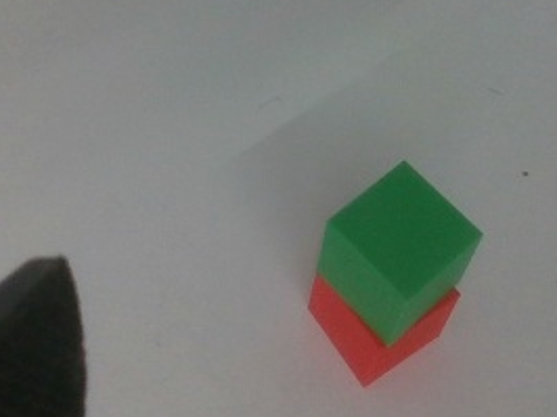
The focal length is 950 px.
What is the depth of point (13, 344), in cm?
9.8
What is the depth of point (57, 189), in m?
0.52
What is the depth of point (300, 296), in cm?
49.7
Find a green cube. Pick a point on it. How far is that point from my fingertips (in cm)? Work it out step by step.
Where the fingertips would meet: pixel (383, 310), depth: about 11.9 cm
Green cube: pixel (400, 242), depth: about 40.2 cm
Ahead = object depth - fingertip depth = 40.2 - 11.9 = 28.3 cm
Right of the fingertips: about 1.6 cm
Down from the fingertips: about 3.9 cm
Total distance = sqrt(ahead^2 + right^2 + down^2) = sqrt(28.3^2 + 1.6^2 + 3.9^2) = 28.6 cm
